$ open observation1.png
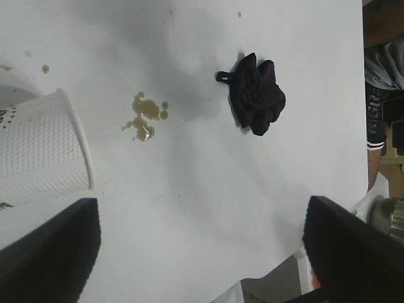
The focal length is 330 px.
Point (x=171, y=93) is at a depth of 40.6 centimeters.
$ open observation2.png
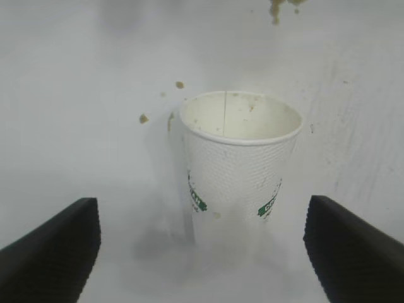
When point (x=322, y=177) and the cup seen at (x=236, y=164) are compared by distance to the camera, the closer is the cup seen at (x=236, y=164).
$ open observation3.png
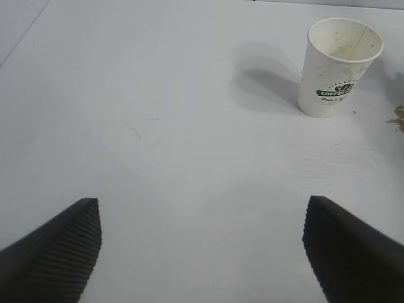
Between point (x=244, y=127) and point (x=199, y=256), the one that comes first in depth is point (x=199, y=256).
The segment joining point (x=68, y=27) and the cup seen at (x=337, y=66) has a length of 47.1 centimeters.
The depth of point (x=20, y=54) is 55.0 centimeters.
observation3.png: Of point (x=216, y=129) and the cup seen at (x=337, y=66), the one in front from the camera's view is the cup seen at (x=337, y=66).
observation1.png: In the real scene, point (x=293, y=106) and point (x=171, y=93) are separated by 26.5 centimeters, point to point.
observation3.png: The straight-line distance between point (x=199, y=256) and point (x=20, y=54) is 44.9 centimeters.
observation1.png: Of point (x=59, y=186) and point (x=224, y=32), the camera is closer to point (x=59, y=186).
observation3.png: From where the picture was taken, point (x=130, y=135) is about 45.6 centimeters away.
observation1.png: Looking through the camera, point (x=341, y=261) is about 9.8 centimeters away.
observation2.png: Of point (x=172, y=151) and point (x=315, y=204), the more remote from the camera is point (x=172, y=151).
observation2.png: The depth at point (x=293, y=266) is 33.8 centimeters.
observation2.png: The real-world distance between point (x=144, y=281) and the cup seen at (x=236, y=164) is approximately 26.1 centimeters.
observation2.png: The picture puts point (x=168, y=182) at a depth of 34.5 centimeters.
